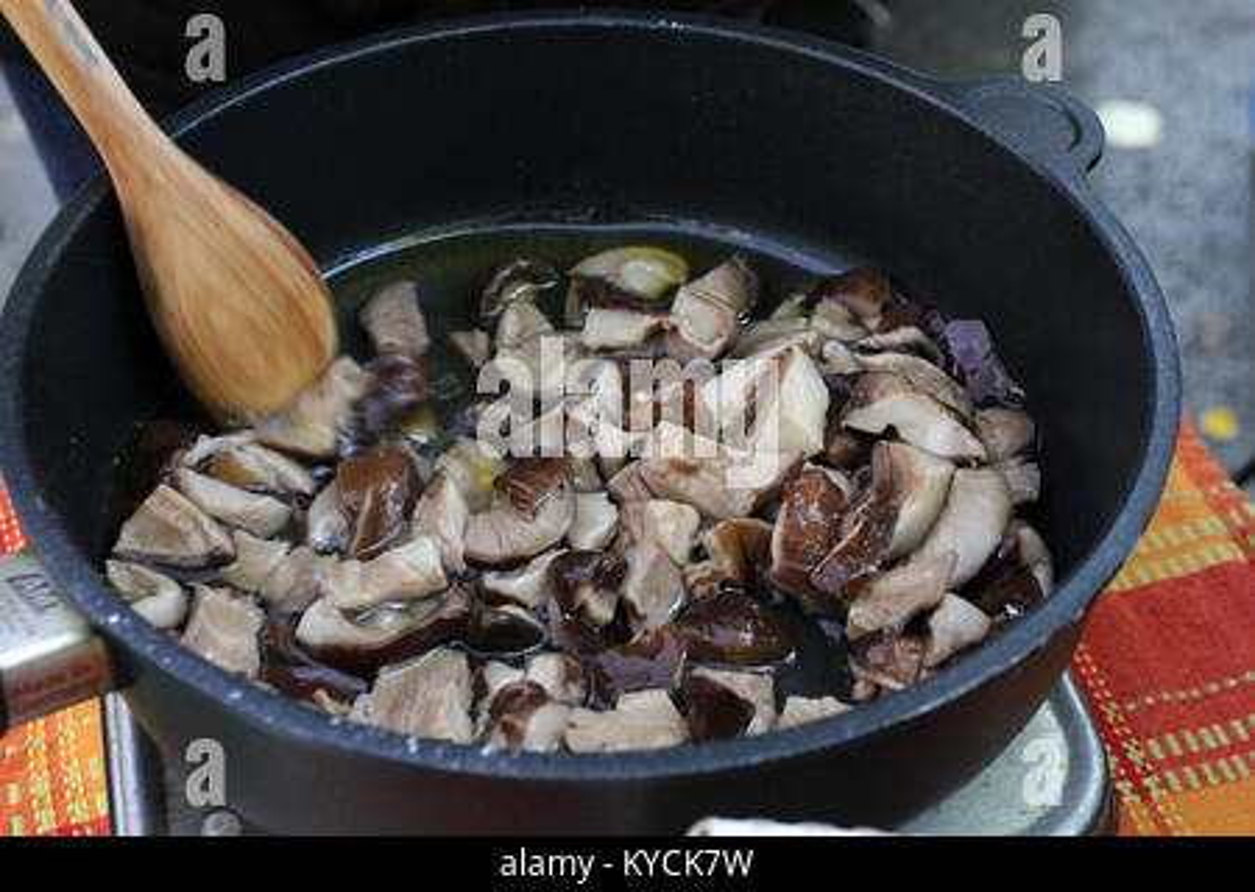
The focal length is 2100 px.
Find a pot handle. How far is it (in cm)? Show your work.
Position in the image: (1033, 121)
Opposite edges: (941, 82), (1100, 151)
Apparent size = sqrt((1100 - 941)^2 + (151 - 82)^2) = 173 px
True size: about 4.9 cm
Depth = focal length * true size / apparent size = 2100 * 4.9 / 173 = 59.5 cm
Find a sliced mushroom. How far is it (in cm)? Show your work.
Position in the image: (380, 631)
Opposite edges: (299, 642), (469, 617)
Apparent size = sqrt((469 - 299)^2 + (642 - 617)^2) = 172 px
True size: about 4.3 cm
Depth = focal length * true size / apparent size = 2100 * 4.3 / 172 = 52.5 cm
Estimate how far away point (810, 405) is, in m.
0.578
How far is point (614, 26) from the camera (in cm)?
62.9
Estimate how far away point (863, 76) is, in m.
0.615
